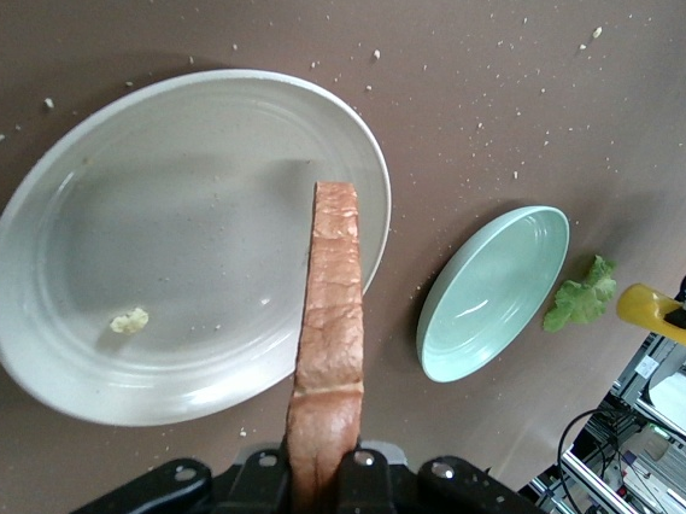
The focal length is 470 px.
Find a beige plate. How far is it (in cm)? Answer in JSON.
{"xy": [62, 216], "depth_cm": 18.4}
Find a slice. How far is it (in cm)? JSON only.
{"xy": [329, 339], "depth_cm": 13.3}
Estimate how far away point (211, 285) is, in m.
0.258
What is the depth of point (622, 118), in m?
0.470
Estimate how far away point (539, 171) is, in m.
0.423
